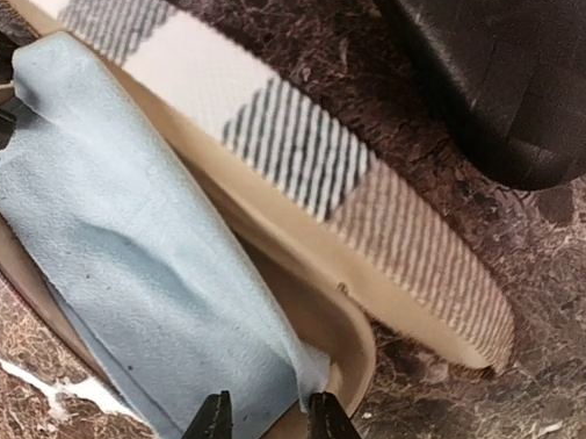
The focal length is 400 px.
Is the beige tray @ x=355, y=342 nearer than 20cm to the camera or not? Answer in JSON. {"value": true}
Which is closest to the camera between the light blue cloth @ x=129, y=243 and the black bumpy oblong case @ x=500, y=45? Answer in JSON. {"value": "black bumpy oblong case"}
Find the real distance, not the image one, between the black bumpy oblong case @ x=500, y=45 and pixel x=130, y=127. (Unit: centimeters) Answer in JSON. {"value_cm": 9.0}
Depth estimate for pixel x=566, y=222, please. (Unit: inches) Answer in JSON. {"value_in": 4.4}
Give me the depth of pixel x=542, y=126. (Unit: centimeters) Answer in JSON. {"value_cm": 7.8}
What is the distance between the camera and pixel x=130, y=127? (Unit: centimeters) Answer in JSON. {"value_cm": 9.0}
